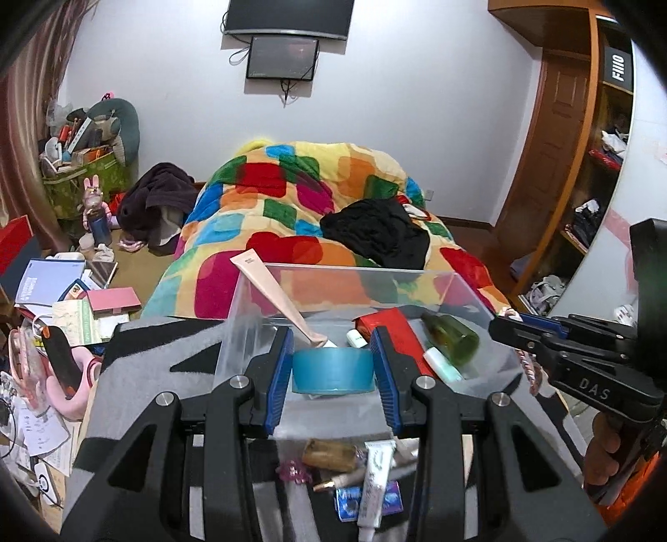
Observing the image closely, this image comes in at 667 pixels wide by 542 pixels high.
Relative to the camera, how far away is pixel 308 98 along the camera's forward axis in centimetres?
133.7

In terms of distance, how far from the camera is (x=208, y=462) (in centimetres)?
4.2

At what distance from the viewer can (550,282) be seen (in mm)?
1186

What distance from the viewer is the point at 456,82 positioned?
52.90 inches

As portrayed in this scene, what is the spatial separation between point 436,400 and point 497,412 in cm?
2.1

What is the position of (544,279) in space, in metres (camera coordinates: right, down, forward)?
(1.320, 0.065, 1.209)

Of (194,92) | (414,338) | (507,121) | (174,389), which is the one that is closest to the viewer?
(174,389)

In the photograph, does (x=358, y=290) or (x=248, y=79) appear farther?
(x=248, y=79)

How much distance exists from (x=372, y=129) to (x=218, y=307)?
5.249 feet

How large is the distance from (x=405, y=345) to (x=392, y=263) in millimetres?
417

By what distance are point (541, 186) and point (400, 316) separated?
7.174 feet

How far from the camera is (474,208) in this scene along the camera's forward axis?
2130 mm

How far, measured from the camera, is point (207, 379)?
0.653 feet

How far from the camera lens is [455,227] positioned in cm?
216.1

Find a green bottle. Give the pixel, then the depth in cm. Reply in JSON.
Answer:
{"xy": [450, 337], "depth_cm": 24.5}

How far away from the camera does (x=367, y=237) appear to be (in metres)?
0.66

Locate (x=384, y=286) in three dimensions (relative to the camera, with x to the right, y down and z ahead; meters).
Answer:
(0.058, 0.020, 0.293)

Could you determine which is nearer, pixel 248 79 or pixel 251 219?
pixel 251 219

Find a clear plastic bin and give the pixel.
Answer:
[354, 275]
